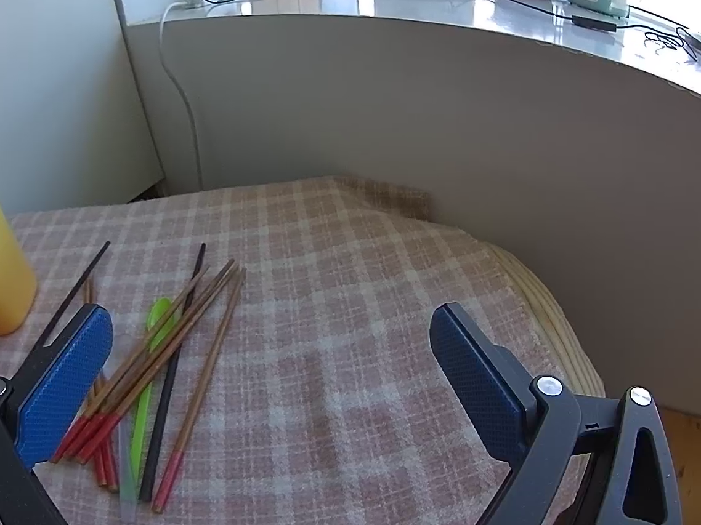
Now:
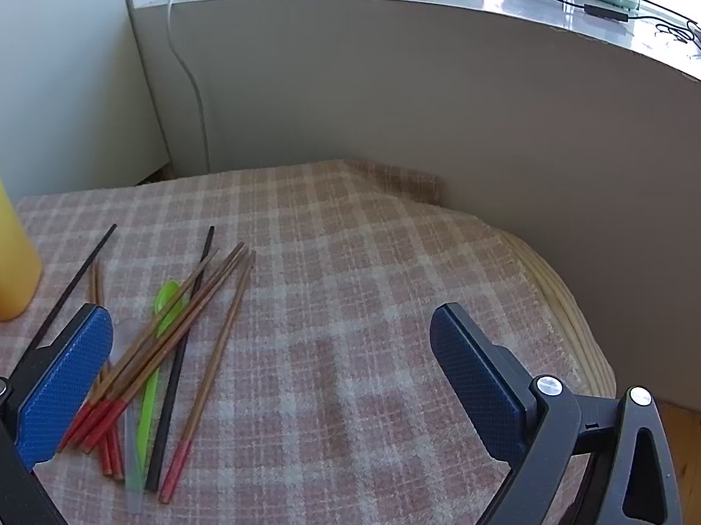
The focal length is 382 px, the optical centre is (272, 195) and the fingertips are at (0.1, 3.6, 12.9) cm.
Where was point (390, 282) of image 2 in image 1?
[378, 297]
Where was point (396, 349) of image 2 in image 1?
[383, 363]
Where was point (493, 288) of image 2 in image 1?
[480, 302]
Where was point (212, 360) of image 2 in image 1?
[203, 374]
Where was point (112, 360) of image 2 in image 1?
[106, 374]
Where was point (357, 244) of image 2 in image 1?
[345, 260]
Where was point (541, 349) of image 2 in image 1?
[528, 361]
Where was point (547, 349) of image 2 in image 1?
[533, 361]
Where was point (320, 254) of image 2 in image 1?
[309, 270]
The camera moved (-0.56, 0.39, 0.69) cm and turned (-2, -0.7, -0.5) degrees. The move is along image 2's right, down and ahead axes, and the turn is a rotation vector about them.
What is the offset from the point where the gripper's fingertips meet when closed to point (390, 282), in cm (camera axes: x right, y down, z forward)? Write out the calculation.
Same point in image 1: (378, 297)
Lens distortion: small
With the camera's turn undone = (378, 297) rotated by (2, 0.7, 0.5) degrees = (381, 284)
Disparity in x = 381 - 390 = -9 px, too small to triangulate
Depth by eye ~ 28.6 cm
Right of the camera ~ 9.3 cm
Down from the camera ~ 6.8 cm
From the fingertips = (right, down, depth) - fingertips = (9.3, 6.8, 28.6) - (0.1, 3.6, 12.9) = (9.2, 3.2, 15.7) cm
Between the fingers? no
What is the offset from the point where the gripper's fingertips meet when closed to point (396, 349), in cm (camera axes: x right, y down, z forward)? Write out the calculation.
Same point in image 1: (383, 363)
Lens distortion: too large to triangulate
Depth by eye ~ 23.8 cm
Right of the camera ~ 8.5 cm
Down from the camera ~ 10.6 cm
From the fingertips = (right, down, depth) - fingertips = (8.5, 10.6, 23.8) - (0.1, 3.6, 12.9) = (8.4, 7.0, 10.9) cm
Between the fingers? no
